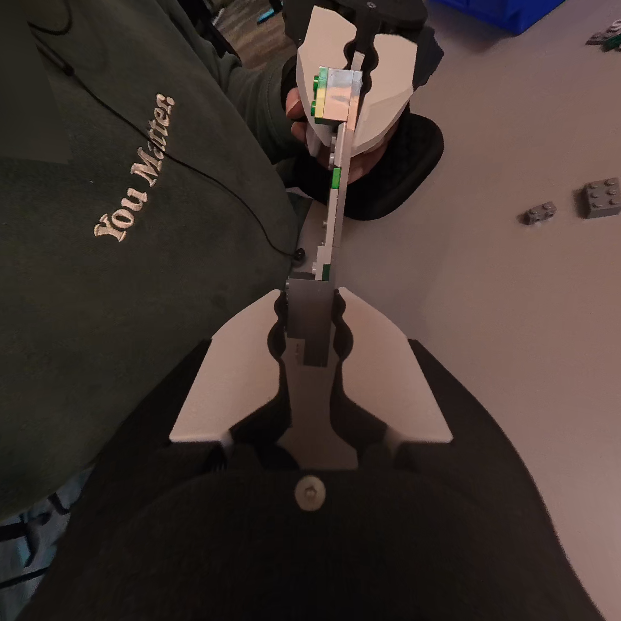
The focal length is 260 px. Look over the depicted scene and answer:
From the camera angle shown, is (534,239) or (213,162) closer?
(534,239)

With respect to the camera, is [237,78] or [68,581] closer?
[68,581]

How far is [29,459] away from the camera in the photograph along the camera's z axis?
0.501 ft

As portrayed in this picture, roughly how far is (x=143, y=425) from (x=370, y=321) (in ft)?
0.261

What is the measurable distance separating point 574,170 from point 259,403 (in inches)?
11.27

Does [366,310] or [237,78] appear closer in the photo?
[366,310]

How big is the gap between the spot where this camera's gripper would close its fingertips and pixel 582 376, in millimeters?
176

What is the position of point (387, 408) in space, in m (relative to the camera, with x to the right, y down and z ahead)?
(0.021, 0.026, 0.070)

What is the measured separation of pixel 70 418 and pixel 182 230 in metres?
0.147

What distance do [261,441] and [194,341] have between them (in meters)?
0.170

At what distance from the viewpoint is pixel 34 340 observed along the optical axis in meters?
0.148

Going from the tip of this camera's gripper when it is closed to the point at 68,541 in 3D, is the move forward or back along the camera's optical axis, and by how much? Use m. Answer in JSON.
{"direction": "back", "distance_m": 0.098}

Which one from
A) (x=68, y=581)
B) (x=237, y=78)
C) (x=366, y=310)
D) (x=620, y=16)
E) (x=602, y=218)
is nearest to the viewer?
(x=68, y=581)

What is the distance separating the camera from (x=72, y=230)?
0.159 metres

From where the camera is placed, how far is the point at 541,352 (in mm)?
174

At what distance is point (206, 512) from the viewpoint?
4.7cm

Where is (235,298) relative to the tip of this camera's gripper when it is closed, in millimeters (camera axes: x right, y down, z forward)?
(-71, -3, 101)

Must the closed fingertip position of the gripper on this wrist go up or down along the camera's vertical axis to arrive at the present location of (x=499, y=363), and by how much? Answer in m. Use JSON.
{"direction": "down", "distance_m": 0.046}

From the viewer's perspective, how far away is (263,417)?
0.068 meters

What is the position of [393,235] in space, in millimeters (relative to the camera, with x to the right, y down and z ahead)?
(83, -75, 261)

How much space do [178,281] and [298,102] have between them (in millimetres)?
150

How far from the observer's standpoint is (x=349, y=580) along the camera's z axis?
0.040 metres

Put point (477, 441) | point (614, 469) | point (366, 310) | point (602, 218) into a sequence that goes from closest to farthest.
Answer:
1. point (477, 441)
2. point (366, 310)
3. point (614, 469)
4. point (602, 218)

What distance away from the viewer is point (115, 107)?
0.178 meters

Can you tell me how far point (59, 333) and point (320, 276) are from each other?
0.161 m

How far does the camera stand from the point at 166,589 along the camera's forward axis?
0.127ft

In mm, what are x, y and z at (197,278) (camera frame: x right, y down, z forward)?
(-94, -27, 217)
